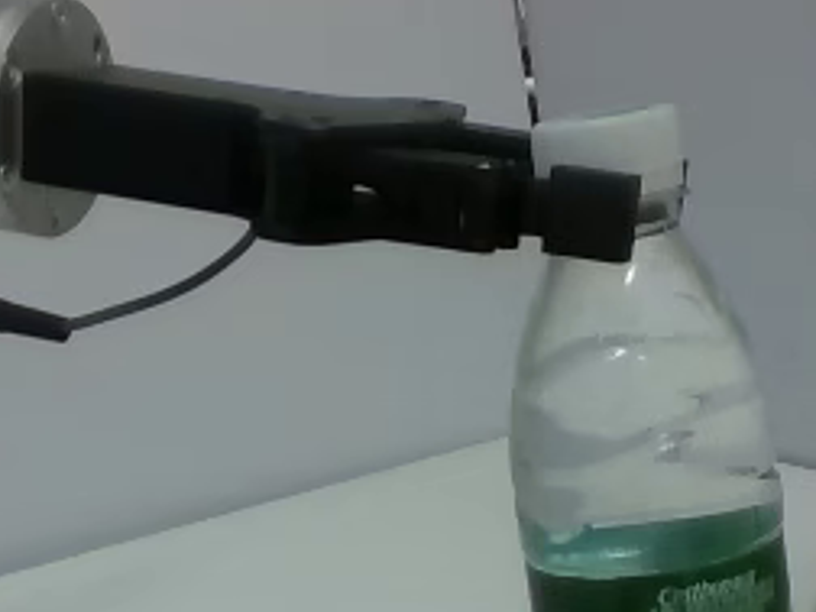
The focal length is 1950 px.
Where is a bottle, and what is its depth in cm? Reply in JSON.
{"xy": [642, 467], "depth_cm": 42.8}
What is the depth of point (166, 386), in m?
0.902
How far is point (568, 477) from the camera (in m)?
0.435
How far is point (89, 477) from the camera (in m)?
0.898
